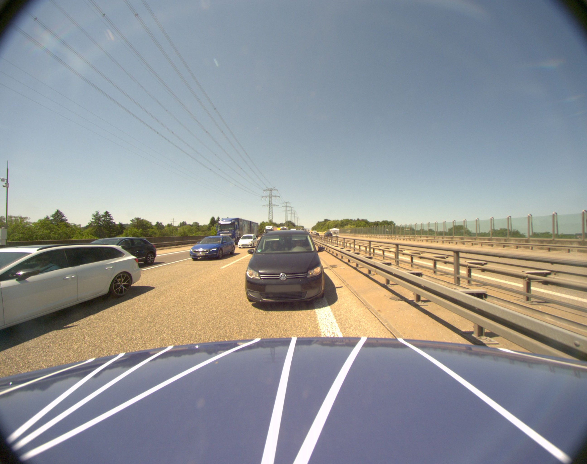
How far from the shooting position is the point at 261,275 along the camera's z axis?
13.3 ft

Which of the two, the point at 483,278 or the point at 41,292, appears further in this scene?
the point at 483,278

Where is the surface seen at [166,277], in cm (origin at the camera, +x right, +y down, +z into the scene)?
(-517, 174, 829)

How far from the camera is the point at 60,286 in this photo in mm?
3935

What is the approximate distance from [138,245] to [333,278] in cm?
1005

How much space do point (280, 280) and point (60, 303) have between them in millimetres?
4208

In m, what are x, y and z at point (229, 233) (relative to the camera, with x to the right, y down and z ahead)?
(-8.89, -0.04, 28.28)

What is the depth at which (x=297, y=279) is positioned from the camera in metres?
4.01

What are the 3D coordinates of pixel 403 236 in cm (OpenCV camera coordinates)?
(2429, 55, 4592)

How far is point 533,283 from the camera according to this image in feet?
12.8

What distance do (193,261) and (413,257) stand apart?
11.8 m

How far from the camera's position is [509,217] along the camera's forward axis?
2317 centimetres

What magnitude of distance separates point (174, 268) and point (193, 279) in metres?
3.34

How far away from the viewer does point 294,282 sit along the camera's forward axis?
3961 mm

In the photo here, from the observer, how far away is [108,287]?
194 inches

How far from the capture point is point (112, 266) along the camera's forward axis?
5.22 metres

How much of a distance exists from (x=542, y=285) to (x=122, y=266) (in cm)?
936

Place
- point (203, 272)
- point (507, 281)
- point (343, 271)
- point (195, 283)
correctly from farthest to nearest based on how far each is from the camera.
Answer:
1. point (203, 272)
2. point (343, 271)
3. point (195, 283)
4. point (507, 281)

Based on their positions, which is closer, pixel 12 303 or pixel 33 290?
pixel 12 303

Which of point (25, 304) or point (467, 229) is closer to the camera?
point (25, 304)

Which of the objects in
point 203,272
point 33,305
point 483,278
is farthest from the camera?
point 203,272

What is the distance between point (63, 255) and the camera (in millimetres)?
4264

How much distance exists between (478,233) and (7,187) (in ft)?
142
